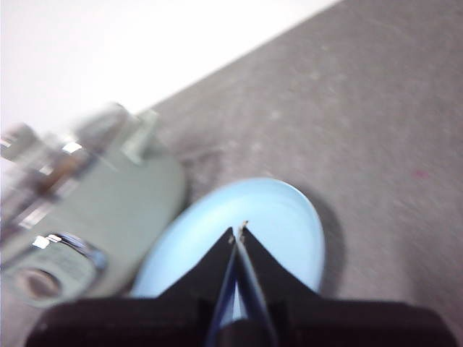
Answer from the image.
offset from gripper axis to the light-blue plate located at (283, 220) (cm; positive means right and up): 4.5, -8.2
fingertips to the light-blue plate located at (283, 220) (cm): 18.2
